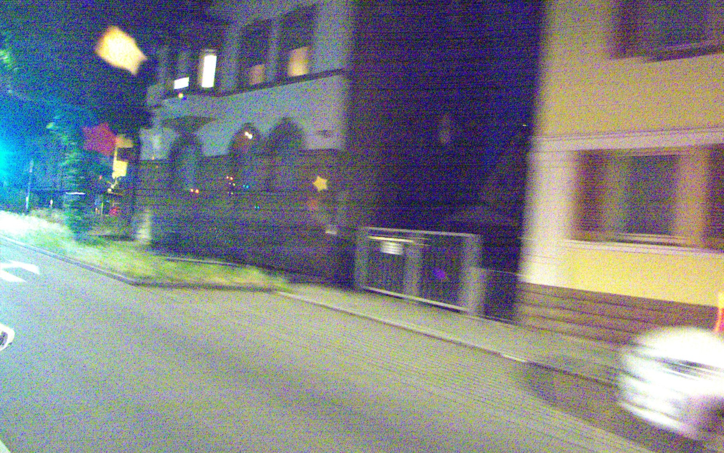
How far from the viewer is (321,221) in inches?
379

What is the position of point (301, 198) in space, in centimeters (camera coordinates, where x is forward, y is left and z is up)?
(1002, 169, 99)

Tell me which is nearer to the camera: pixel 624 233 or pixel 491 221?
pixel 624 233

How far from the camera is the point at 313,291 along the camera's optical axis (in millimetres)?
8354

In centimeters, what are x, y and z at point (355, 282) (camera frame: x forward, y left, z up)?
(1022, 21, -120)

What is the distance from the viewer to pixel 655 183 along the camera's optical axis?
21.3 feet

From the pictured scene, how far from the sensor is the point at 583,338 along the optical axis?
651 centimetres

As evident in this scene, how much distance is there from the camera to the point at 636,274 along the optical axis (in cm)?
619

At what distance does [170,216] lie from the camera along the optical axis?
1309 cm

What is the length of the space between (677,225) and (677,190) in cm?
59

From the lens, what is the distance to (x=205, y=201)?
39.7 ft

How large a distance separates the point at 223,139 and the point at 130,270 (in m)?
5.59

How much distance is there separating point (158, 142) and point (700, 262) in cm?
1559

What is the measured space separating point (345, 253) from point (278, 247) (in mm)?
1917

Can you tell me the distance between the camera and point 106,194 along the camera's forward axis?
37345 millimetres

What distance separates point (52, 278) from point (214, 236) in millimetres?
5059

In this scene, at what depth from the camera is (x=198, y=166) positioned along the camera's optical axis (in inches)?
487

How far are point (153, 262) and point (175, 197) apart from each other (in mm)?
5104

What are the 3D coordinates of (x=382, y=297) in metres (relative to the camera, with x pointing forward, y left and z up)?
(8.48, -0.44, -1.33)

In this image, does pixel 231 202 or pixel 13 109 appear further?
pixel 13 109

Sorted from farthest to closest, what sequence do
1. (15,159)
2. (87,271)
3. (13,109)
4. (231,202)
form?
1. (15,159)
2. (13,109)
3. (231,202)
4. (87,271)

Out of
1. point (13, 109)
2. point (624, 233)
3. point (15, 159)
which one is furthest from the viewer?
point (15, 159)

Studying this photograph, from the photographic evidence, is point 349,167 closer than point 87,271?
No
